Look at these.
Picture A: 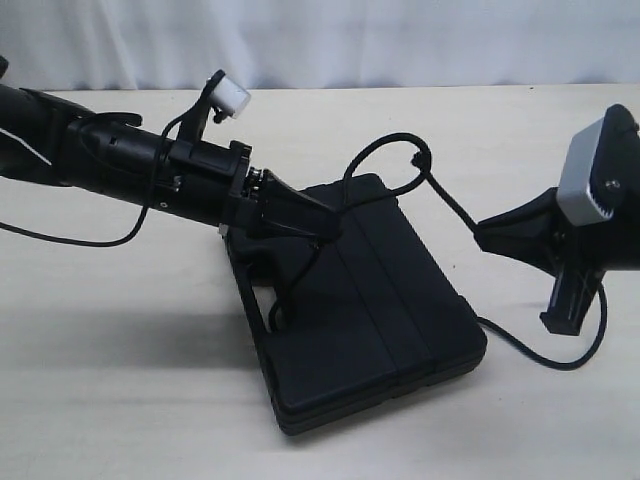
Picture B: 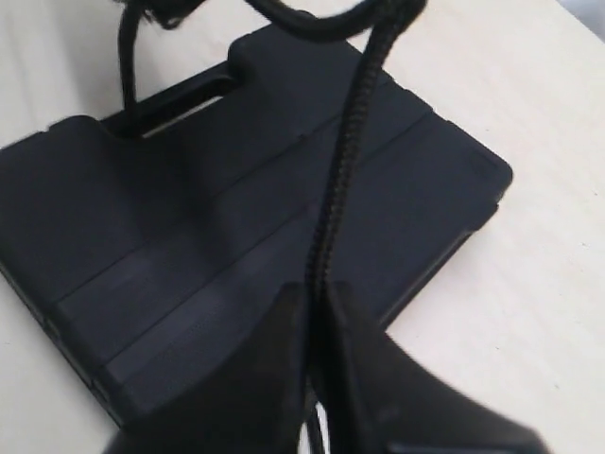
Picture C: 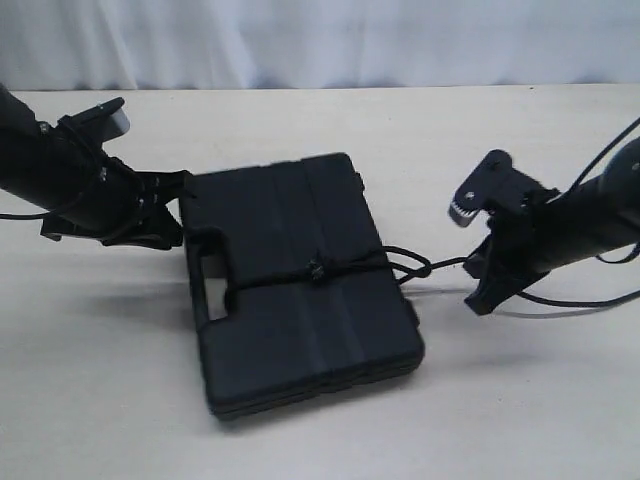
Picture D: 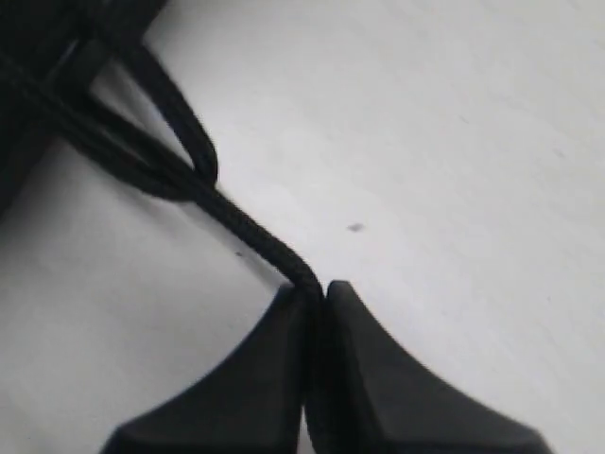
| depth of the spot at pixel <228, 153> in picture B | 11 inches |
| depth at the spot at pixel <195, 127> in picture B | 11 inches |
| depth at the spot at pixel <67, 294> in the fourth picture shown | 6 inches |
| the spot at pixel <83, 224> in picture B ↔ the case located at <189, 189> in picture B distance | 2 inches |
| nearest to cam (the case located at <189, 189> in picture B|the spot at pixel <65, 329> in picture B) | The spot at pixel <65, 329> in picture B |
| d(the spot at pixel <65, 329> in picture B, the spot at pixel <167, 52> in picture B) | 10 inches |
